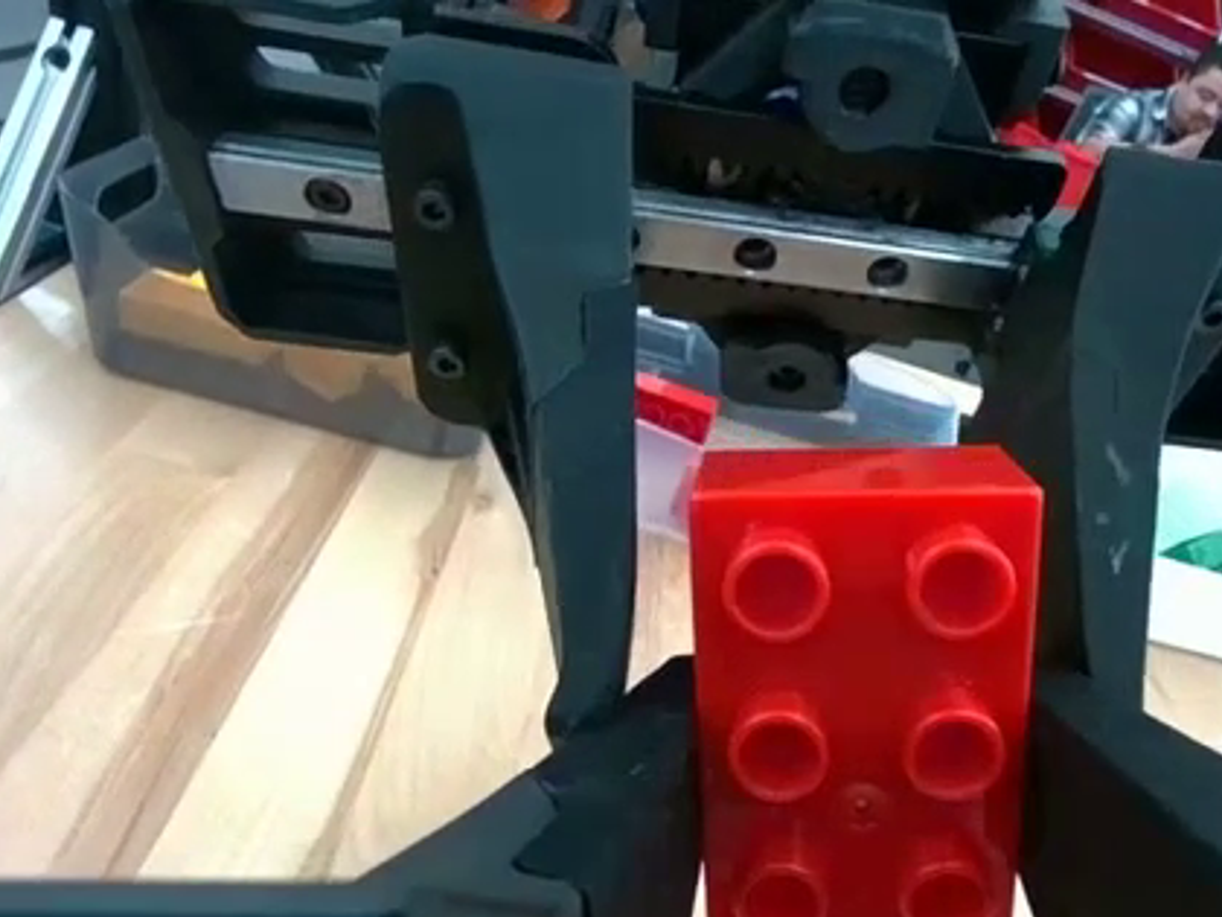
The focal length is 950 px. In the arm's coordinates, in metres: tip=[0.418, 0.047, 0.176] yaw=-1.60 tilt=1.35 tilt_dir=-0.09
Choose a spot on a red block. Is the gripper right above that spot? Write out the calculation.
Red block: pixel (862, 548)
Where the gripper would land: (847, 692)
Offset right in the picture ≈ -0.009 m
Offset up in the picture ≈ -0.010 m (measured parallel to the ground, though from here the point appears above the landing spot)
Picture right, in the arm's axes = (cos(yaw), sin(yaw)) = (cos(-1.60), sin(-1.60)) = (-0.029, -1.000)
Picture up, in the arm's axes = (-sin(yaw), cos(yaw)) = (1.000, -0.029)
Move = offset right · picture right + offset up · picture up = -0.009 · (-0.029, -1.000) + (-0.010) · (1.000, -0.029) = (-0.010, 0.009) m
New position = tip + move = (0.418, 0.047) + (-0.010, 0.009) = (0.408, 0.056) m
Distance to move = √((-0.010)² + 0.009²) = 0.013 m
Lined up (within 0.02 m)? 0.013 < 0.02, so yes
